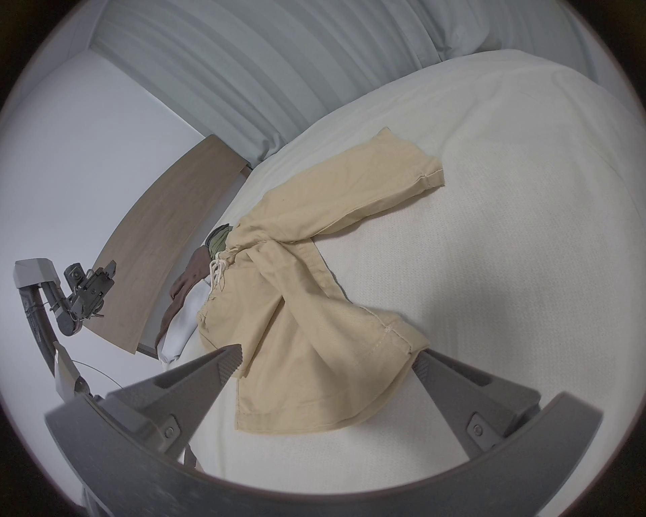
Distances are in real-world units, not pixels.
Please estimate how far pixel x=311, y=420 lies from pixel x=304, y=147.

~78.4 cm.

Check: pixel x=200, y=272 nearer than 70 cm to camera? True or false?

True.

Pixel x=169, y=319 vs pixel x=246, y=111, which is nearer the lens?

Pixel x=169, y=319.

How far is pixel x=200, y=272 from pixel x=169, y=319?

~18.6 cm.

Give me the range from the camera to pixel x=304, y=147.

~62.9 cm.

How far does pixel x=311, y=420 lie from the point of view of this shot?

~10.6 cm.

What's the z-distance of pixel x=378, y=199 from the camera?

~16.2 cm.

